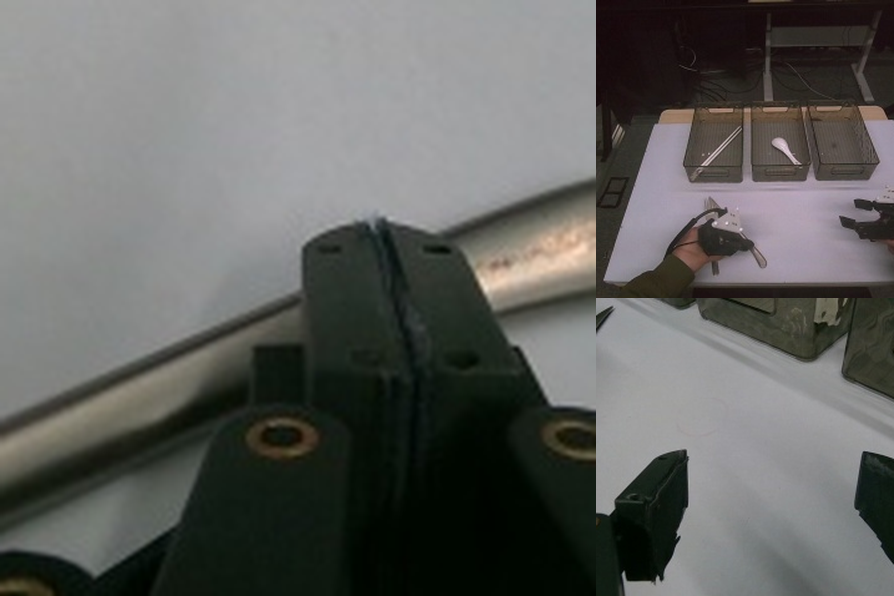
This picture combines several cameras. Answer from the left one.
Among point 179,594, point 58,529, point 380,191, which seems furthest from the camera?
point 380,191

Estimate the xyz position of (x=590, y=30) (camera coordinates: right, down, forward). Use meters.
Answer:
(0.049, -0.045, 0.144)

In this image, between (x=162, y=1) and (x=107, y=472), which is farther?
(x=162, y=1)

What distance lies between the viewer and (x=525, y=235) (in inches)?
4.94

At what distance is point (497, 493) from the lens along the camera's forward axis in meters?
0.073

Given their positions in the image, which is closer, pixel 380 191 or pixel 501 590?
pixel 501 590

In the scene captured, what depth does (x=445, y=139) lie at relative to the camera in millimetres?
133

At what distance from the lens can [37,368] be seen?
114mm

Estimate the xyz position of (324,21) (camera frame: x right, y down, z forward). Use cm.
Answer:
(0.4, -4.5, 13.9)

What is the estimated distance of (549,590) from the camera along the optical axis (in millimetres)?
63

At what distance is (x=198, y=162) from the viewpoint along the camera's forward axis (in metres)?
0.128

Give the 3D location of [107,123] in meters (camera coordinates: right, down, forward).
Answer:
(-0.028, -0.026, 0.129)

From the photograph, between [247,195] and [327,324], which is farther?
[247,195]

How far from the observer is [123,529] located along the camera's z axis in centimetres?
10.8

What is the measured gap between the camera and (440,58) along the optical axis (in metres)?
0.139

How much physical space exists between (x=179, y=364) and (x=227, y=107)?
0.139ft

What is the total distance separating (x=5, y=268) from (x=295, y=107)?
0.160 ft

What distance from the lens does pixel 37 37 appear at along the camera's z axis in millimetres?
133

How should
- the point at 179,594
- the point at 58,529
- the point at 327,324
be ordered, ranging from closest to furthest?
the point at 179,594
the point at 327,324
the point at 58,529

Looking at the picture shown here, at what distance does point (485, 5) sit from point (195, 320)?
73 millimetres

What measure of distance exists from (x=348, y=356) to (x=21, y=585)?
0.106ft

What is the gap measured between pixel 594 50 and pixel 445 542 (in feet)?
0.320
